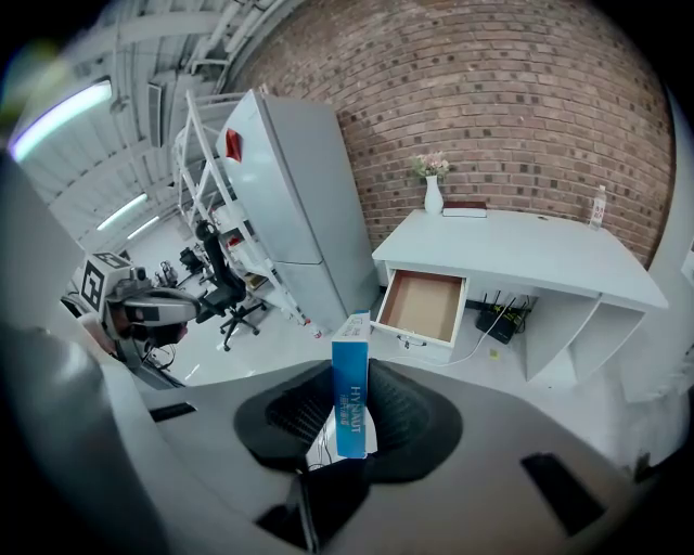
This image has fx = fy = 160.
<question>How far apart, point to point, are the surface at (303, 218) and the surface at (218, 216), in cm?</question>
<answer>Roughly 100.7cm in a straight line.</answer>
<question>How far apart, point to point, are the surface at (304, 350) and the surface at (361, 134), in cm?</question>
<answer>Roughly 165.0cm in a straight line.</answer>
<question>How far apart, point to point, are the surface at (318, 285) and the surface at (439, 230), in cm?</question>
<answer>Roughly 74.7cm in a straight line.</answer>
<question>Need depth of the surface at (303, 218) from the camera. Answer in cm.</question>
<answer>Around 74.8cm.</answer>
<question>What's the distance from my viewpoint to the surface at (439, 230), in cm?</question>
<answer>It's 68.6cm away.</answer>
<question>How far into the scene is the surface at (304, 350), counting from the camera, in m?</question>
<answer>Roughly 1.278m from the viewpoint.</answer>
